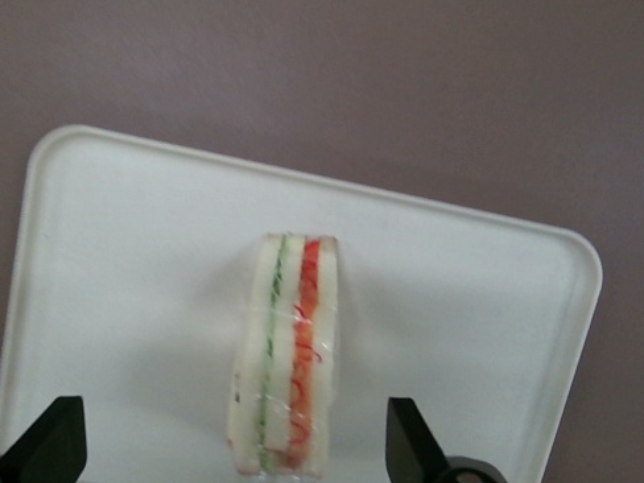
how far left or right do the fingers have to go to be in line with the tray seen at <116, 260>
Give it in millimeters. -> left 95 millimeters
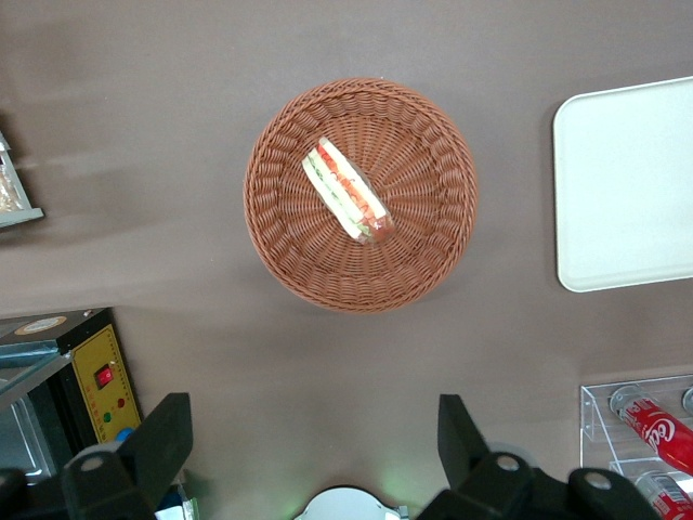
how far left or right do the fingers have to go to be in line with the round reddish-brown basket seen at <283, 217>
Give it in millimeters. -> left 76 millimeters
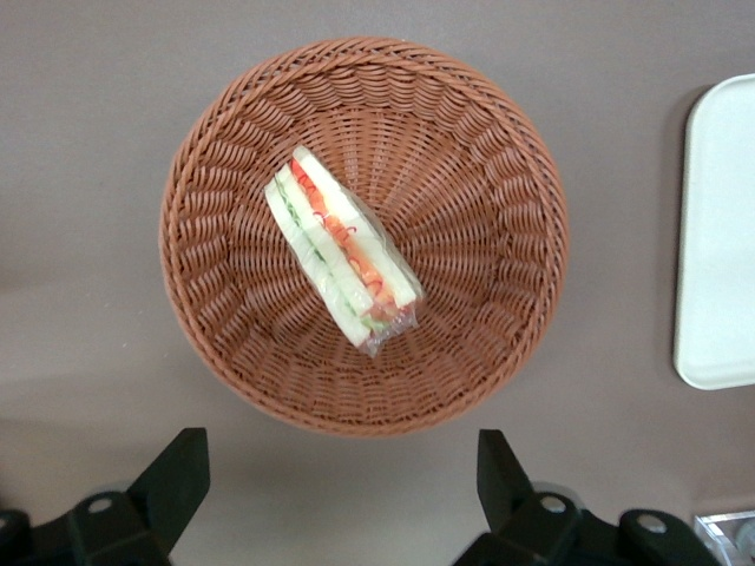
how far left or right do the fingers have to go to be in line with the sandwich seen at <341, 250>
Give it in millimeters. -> left 11 millimeters
